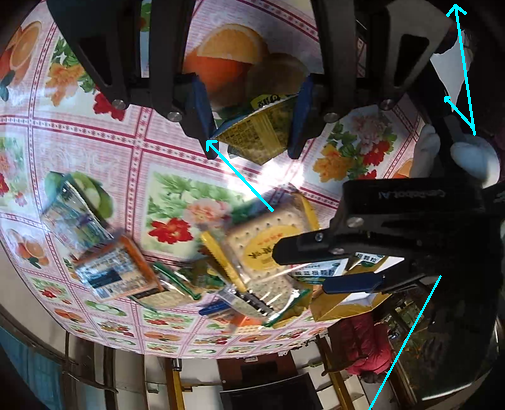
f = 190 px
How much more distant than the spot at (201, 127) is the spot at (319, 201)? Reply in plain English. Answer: In this image, the spot at (319, 201) is behind the spot at (201, 127) by roughly 9.6 cm.
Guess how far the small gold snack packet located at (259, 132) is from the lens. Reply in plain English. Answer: The distance from the camera to the small gold snack packet located at (259, 132) is 9.8 cm.
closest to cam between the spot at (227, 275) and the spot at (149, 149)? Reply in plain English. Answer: Out of the spot at (227, 275) and the spot at (149, 149), closest to the camera is the spot at (149, 149).
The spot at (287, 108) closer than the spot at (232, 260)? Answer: Yes.
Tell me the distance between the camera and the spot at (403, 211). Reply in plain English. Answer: In camera coordinates, the spot at (403, 211) has a depth of 6.1 cm.
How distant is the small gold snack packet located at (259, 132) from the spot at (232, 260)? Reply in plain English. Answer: Taking depth into account, the spot at (232, 260) and the small gold snack packet located at (259, 132) are 11.7 cm apart.
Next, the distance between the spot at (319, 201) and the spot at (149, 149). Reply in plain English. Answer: The distance separating the spot at (319, 201) and the spot at (149, 149) is roughly 15.5 cm.
